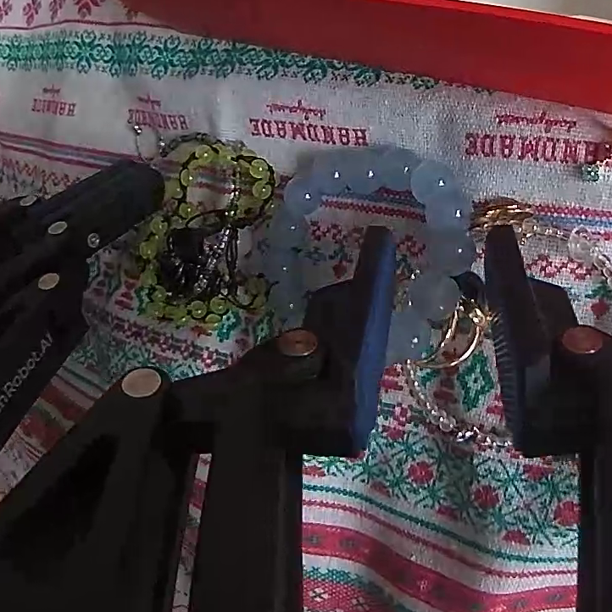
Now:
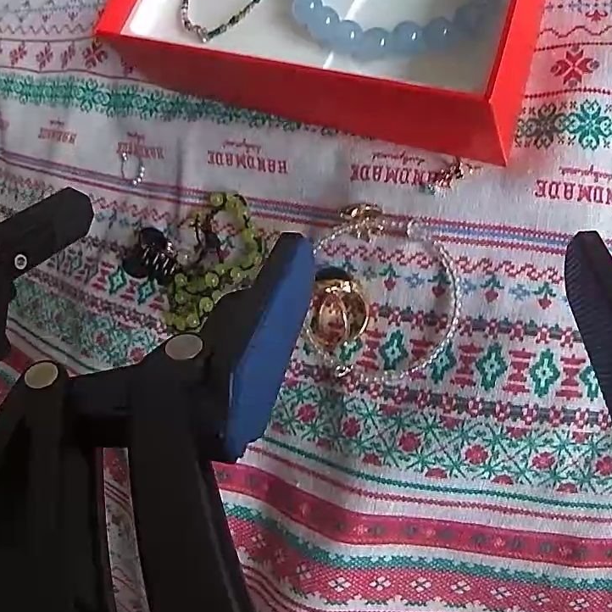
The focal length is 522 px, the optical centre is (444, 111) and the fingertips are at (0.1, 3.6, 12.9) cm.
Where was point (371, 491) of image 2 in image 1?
[515, 571]
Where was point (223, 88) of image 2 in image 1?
[262, 29]
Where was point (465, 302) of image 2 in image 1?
out of view
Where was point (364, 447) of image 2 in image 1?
[506, 523]
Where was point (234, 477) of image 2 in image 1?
[326, 541]
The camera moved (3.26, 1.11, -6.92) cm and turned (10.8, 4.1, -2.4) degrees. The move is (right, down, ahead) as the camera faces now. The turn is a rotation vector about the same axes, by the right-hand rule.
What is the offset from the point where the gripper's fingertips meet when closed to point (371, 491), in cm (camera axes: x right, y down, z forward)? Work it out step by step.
Match in image 1: (515, 571)
Lens distortion: too large to triangulate
Estimated depth ≈ 14.6 cm
Right of the camera ≈ -2.5 cm
Down from the camera ≈ 13.3 cm
From the fingertips = (right, down, depth) - fingertips = (-2.5, 13.3, 14.6) - (0.1, 3.6, 12.9) = (-2.6, 9.7, 1.7) cm
Between the fingers? no
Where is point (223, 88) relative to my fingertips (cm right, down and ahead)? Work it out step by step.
Match in image 1: (262, 29)
Lens distortion: large, but it mostly cancels out here
With the camera's turn undone = (262, 29) rotated by (-10.8, -4.1, 2.4) degrees = (223, 119)
Shift in y = 119 - 88 = 31 px
Pixels from centre = 119 - 111 = 8 px
Depth = (focal length × move down - pixels from centre × move ahead) / shift = (522 × 1.11 - 8 × (-6.92)) / 31 = (579.42 - (-55.36)) / 31 = 634.78 / 31 = 20.5 cm
Right of the camera ≈ -9.3 cm
Down from the camera ≈ -1.0 cm
From the fingertips = (right, down, depth) - fingertips = (-9.3, -1.0, 20.5) - (0.1, 3.6, 12.9) = (-9.4, -4.6, 7.6) cm
Between the fingers? no
